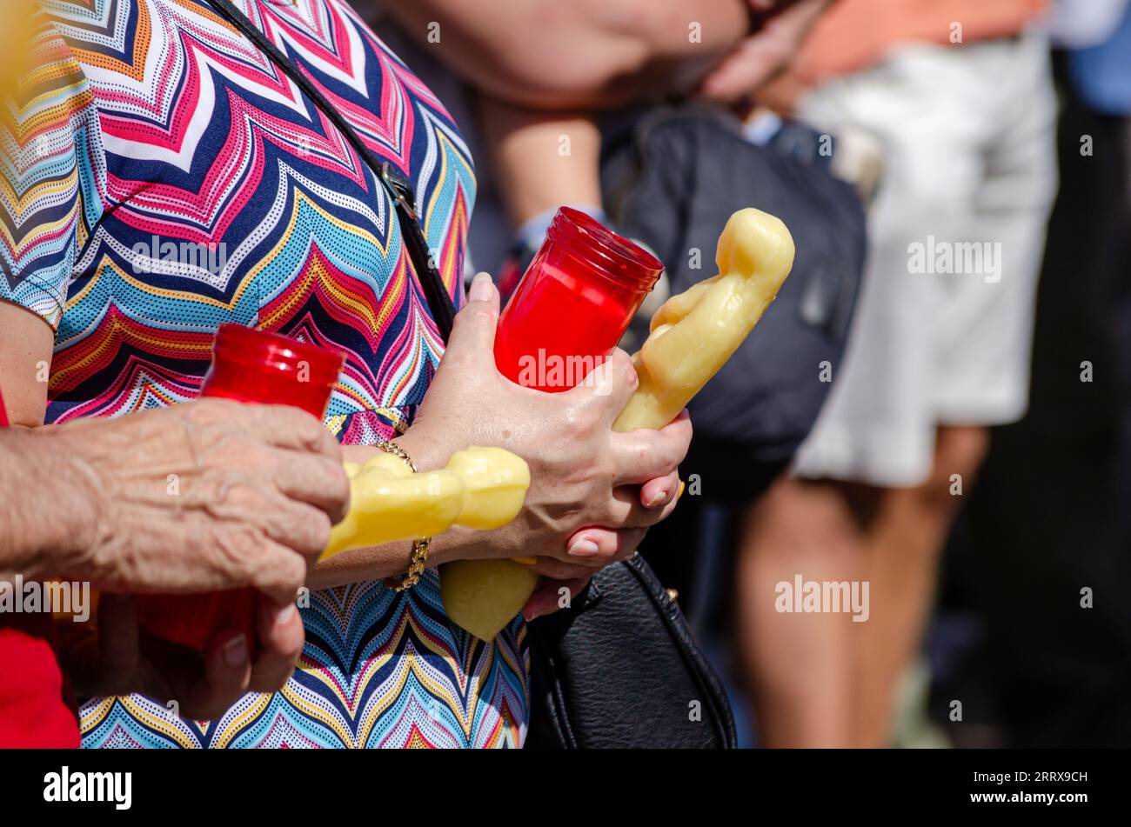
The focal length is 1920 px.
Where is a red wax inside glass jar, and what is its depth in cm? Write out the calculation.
Location: (263, 385)
Opposite edges: (188, 645), (283, 336)
Size in the image = sqrt((283 - 188)^2 + (645 - 336)^2) = 323 px
Actual size: about 15.2 cm
Depth = focal length * actual size / size in the image = 1920 * 15.2 / 323 = 90.4 cm
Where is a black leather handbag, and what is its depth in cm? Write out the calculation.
Location: (623, 671)
Opposite edges: (531, 623), (734, 735)
Size in the image = sqrt((734 - 531)^2 + (735 - 623)^2) = 232 px
Actual size: about 13.5 cm
Depth = focal length * actual size / size in the image = 1920 * 13.5 / 232 = 111.7 cm
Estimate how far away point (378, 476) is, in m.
0.911
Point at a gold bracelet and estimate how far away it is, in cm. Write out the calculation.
Location: (417, 543)
Opposite edges: (396, 443), (411, 586)
Size in the image = sqrt((411 - 396)^2 + (586 - 443)^2) = 144 px
Actual size: about 7.5 cm
Depth = focal length * actual size / size in the image = 1920 * 7.5 / 144 = 100.0 cm
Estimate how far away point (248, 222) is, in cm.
96.6
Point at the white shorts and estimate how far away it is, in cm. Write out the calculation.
Location: (941, 251)
Opposite edges: (897, 484), (979, 44)
Size in the image = sqrt((979 - 897)^2 + (484 - 44)^2) = 448 px
Actual size: about 44.1 cm
Depth = focal length * actual size / size in the image = 1920 * 44.1 / 448 = 189.0 cm
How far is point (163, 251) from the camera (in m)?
0.949
